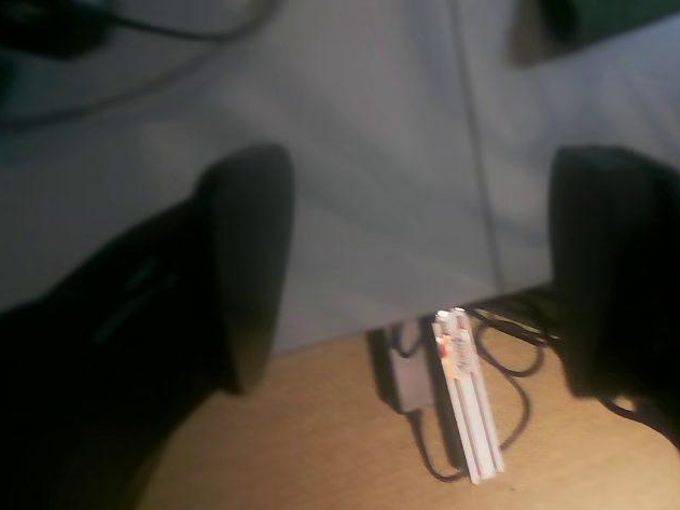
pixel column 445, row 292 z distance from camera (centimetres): 20.7
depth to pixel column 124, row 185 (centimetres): 18.7
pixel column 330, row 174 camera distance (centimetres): 19.8
